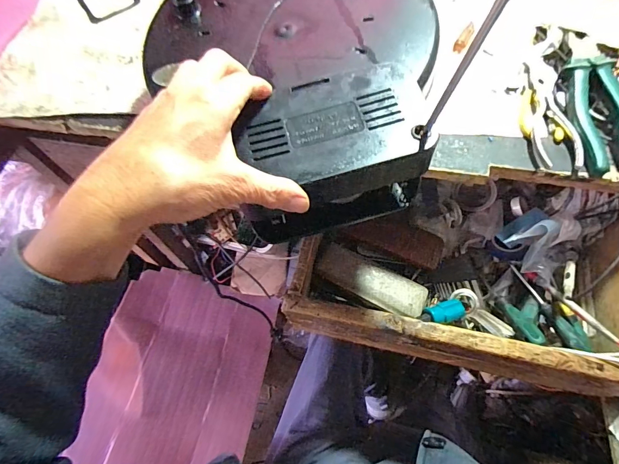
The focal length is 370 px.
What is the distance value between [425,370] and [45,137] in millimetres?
1045

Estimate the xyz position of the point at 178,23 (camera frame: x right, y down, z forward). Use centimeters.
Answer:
(-13.0, -20.8, 36.4)

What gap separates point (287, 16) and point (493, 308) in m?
0.442

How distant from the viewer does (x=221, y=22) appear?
370 mm

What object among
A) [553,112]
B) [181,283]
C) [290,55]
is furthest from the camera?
[181,283]

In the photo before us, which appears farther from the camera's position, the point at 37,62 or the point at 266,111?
the point at 37,62

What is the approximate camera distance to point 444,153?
0.406 metres

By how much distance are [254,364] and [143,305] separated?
34.4 cm

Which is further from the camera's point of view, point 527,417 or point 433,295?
point 527,417

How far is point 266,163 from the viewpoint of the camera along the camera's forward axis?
28.1cm

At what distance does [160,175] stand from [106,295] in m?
0.101

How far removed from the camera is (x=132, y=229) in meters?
0.214

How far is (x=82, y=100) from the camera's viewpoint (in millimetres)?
484

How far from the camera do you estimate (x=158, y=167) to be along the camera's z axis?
0.669ft

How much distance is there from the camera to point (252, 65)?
13.39 inches

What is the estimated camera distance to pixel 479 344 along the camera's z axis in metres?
0.390

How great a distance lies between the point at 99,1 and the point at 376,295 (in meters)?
0.596

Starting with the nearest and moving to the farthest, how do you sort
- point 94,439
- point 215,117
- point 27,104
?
point 215,117
point 27,104
point 94,439

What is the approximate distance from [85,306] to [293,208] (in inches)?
5.88

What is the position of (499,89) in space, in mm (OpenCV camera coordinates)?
(227, -171, 440)

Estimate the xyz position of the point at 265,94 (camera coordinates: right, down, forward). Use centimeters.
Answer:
(-3.5, -10.9, 29.1)

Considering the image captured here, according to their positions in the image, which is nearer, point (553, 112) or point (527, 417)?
point (553, 112)

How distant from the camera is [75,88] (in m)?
0.494
